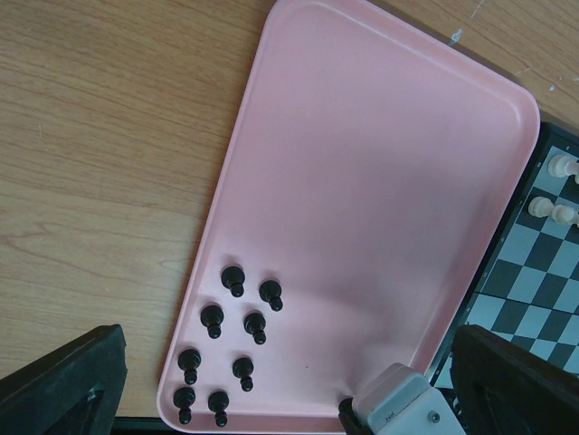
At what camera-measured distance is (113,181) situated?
20.3 cm

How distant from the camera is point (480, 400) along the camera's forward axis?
83mm

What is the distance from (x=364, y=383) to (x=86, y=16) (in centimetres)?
32.4

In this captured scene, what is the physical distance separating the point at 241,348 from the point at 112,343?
18.3cm

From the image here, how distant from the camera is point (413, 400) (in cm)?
19.1

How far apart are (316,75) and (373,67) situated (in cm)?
3.9

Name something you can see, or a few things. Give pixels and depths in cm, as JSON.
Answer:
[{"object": "pink tray", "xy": [362, 163], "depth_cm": 24.3}]

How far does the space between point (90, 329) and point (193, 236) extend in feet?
0.291

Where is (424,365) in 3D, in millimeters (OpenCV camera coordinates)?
(122, 128, 309)

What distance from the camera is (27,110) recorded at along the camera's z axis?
180 mm

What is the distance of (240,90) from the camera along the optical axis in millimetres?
208

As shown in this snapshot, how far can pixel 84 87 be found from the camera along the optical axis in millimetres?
185

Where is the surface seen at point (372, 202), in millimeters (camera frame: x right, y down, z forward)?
(62, -12, 254)

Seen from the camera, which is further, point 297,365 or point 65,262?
point 297,365

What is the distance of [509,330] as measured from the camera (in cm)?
32.1

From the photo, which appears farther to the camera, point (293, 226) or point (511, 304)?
point (511, 304)

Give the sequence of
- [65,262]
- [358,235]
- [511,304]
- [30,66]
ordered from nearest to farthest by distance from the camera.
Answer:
[30,66] < [65,262] < [358,235] < [511,304]

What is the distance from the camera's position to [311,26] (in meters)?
0.206
